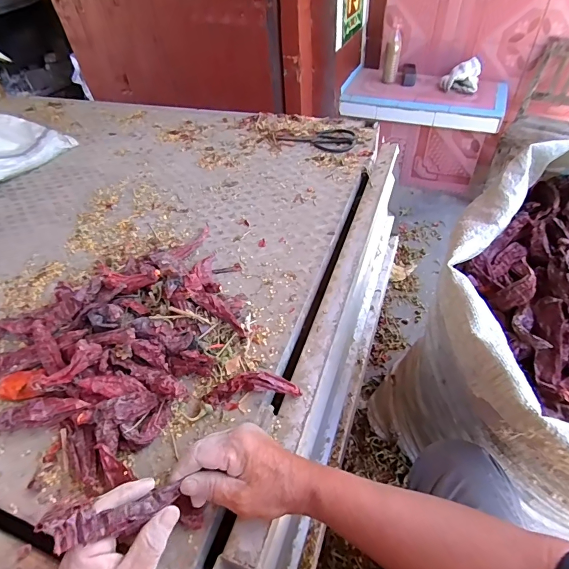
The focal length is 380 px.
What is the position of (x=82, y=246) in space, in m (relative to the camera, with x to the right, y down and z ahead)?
(-0.355, -0.066, 0.665)

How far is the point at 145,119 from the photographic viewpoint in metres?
1.018

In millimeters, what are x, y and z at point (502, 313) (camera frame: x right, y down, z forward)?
(312, 41, 543)

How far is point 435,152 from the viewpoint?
4.660 feet

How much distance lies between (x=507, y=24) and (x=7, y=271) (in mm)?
1553

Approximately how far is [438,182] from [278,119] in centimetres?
82.4

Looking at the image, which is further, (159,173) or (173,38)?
(173,38)

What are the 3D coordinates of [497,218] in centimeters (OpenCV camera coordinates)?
(26.7, -8.3, 47.5)

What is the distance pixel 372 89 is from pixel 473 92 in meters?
0.358

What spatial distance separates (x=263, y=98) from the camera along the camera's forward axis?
146.2 centimetres

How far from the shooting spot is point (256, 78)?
1427mm

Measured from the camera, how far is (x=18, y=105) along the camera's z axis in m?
1.152

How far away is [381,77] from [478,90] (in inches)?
14.44

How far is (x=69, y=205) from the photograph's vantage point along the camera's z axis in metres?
0.760

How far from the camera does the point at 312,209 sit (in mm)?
703

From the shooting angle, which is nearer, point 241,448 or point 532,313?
point 241,448

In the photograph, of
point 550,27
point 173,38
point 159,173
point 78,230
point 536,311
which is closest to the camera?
point 536,311

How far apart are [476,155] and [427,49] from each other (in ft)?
1.476

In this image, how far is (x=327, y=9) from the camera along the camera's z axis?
125.1 cm

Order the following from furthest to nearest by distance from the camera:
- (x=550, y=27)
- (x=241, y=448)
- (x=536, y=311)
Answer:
(x=550, y=27) → (x=536, y=311) → (x=241, y=448)

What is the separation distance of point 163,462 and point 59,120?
3.395ft

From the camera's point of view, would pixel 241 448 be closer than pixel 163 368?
Yes

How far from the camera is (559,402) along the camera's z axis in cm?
43.4
